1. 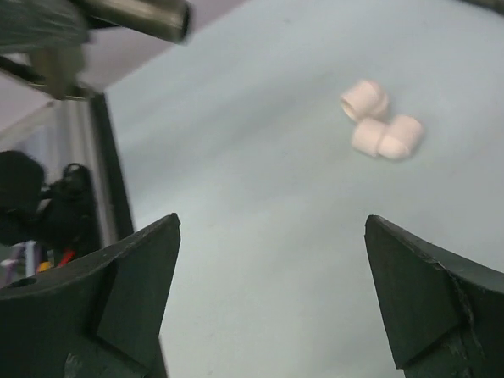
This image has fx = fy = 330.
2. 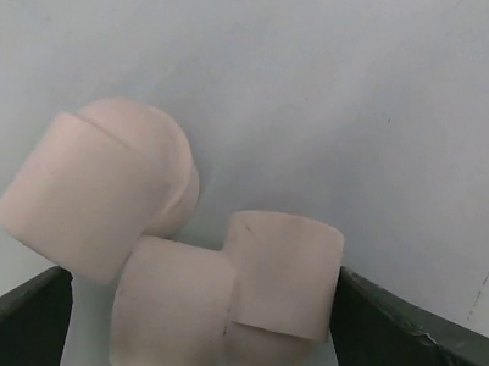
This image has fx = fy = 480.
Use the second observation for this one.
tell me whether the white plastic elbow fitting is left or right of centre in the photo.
left
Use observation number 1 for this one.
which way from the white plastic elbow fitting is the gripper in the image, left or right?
left
